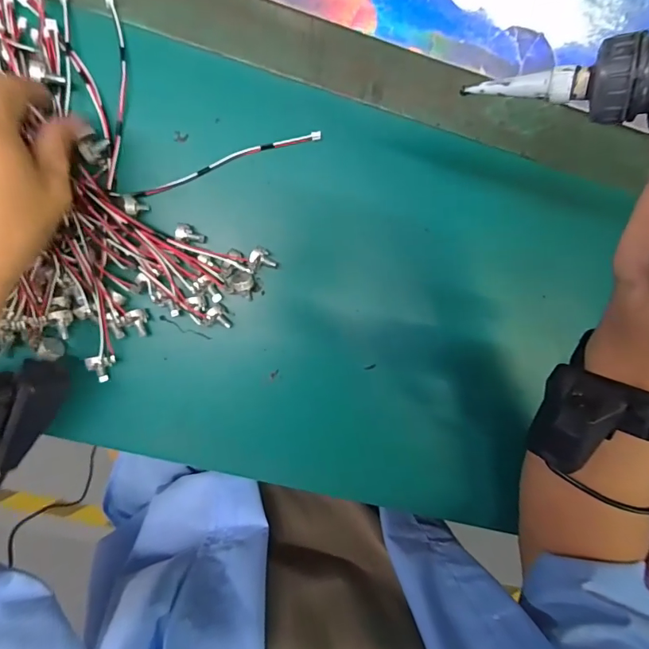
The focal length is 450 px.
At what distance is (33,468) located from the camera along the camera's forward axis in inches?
42.29

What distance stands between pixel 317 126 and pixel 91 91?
0.531ft

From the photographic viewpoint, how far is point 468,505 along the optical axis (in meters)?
0.38

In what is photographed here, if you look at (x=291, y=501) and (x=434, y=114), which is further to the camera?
(x=291, y=501)

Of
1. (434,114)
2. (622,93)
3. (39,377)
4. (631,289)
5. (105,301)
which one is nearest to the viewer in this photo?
(622,93)

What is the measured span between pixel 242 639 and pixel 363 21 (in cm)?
43.1

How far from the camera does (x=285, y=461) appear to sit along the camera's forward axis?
0.38m

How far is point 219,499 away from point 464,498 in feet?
0.71

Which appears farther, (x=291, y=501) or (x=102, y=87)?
(x=291, y=501)

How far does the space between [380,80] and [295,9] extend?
8.1 centimetres

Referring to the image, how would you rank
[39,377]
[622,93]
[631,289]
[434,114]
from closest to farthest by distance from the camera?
[622,93], [631,289], [39,377], [434,114]

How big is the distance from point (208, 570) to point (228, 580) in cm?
1.8

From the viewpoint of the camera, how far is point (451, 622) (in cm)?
30.0

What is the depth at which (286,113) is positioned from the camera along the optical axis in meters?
0.34

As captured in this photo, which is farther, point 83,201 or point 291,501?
point 291,501

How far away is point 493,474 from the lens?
376 millimetres

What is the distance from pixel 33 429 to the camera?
0.28m

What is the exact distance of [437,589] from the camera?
326mm

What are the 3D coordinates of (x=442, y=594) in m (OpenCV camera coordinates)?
(0.085, 0.195, 0.323)

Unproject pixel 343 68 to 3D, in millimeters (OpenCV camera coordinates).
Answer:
(15, -193, 337)

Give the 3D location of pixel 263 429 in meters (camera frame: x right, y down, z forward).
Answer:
(-0.052, 0.089, 0.381)

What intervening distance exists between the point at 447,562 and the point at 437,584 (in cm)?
2.9

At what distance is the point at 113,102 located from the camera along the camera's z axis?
318 millimetres
